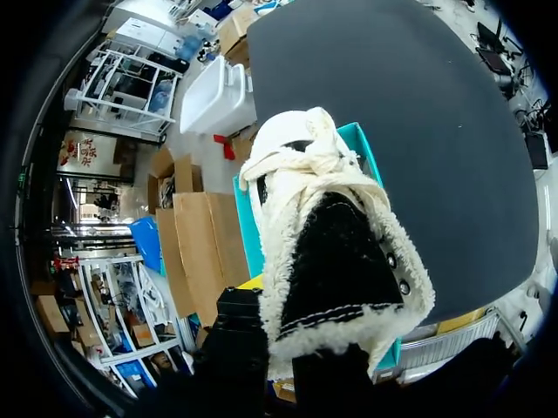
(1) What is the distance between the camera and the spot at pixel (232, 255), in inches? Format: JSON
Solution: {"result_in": 25}
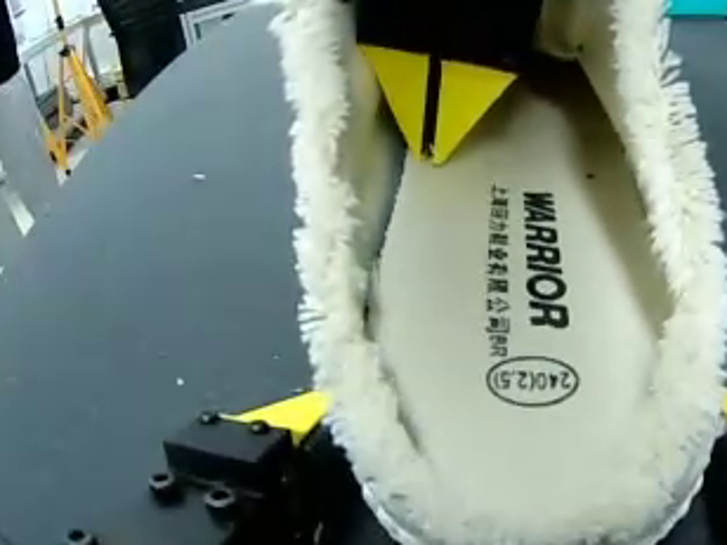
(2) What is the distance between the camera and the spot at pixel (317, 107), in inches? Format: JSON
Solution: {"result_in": 4}
